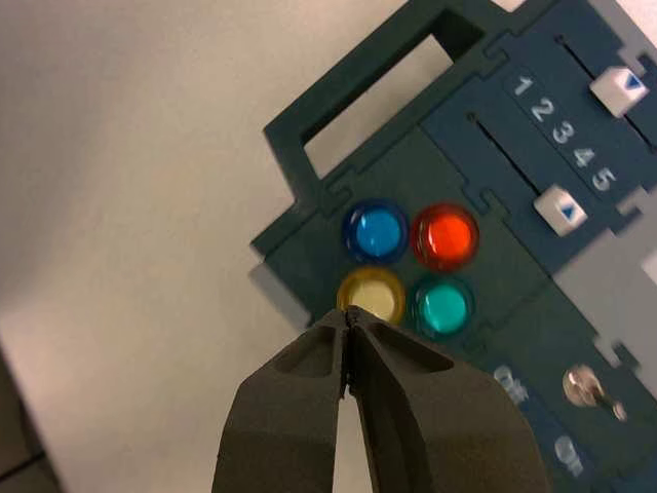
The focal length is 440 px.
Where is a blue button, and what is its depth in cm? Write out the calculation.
Position in the image: (375, 233)
Opposite edges: (343, 231), (408, 231)
Size in pixels = 408 − 343 = 65 px
Physical size ≈ 3.0 cm
Depth = focal length × physical size / size in pixels = 440 × 3.0 / 65 = 20.3 cm
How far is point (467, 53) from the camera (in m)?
0.21
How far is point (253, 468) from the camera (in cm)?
6.9
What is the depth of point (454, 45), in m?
0.23
